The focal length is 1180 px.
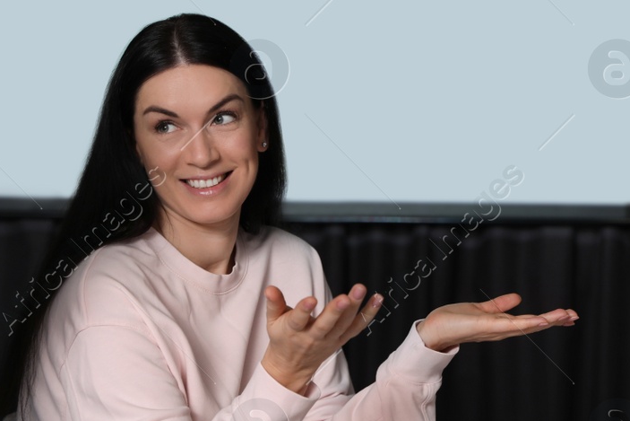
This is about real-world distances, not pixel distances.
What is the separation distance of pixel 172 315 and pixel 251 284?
200 mm

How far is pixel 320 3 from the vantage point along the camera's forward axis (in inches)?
142

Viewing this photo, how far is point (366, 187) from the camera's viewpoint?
3670 mm

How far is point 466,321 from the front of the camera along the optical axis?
1759 mm

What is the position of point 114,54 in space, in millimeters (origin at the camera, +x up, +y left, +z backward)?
(468, 599, -3644)

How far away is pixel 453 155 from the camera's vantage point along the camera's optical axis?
362 cm

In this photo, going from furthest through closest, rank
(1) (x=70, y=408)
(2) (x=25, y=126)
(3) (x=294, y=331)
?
(2) (x=25, y=126), (1) (x=70, y=408), (3) (x=294, y=331)

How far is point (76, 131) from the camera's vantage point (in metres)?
3.67

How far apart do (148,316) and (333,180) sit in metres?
1.88

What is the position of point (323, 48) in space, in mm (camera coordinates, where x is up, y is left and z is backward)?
(492, -30, -3603)

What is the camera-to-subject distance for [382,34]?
3.61 m

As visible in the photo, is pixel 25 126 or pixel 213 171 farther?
pixel 25 126

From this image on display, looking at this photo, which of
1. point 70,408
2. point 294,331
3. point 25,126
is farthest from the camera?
point 25,126

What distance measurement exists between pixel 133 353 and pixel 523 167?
6.83ft

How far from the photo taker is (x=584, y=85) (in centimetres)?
357

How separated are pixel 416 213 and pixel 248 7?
0.80m

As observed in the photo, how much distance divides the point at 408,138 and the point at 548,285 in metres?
0.63

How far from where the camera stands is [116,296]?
72.5 inches

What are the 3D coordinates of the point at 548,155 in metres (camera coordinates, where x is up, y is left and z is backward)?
(0.17, -0.72, -3.61)

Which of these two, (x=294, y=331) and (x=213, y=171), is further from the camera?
(x=213, y=171)

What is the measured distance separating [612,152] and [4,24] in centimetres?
188

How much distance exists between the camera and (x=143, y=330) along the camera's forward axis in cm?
182

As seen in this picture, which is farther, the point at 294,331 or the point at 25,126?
the point at 25,126
